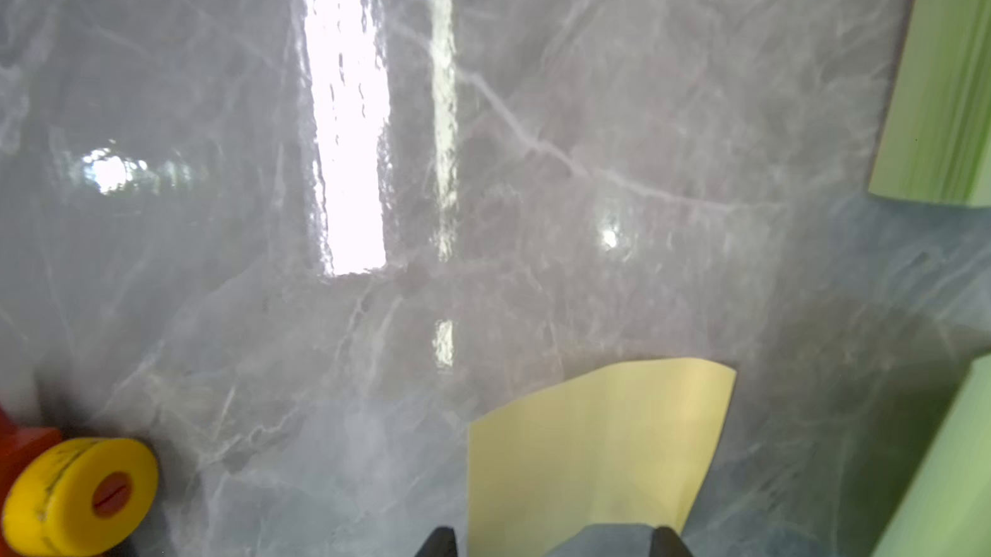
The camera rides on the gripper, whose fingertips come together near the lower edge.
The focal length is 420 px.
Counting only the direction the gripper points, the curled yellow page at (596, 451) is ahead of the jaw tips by 3 centimeters.
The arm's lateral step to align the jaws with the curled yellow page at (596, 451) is 1 centimeter to the right.
